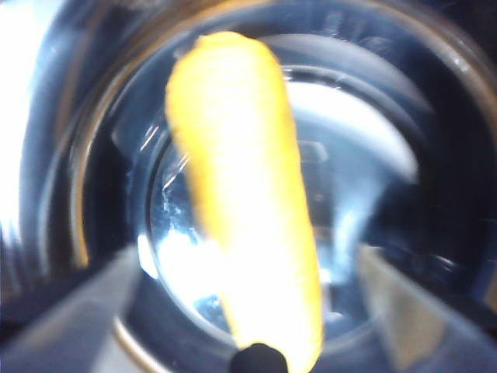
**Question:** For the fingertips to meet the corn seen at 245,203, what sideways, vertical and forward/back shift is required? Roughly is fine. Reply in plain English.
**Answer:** In the tool frame, the corn seen at 245,203 is offset from the fingertips by 0.00 m left, 0.03 m up and 0.00 m back.

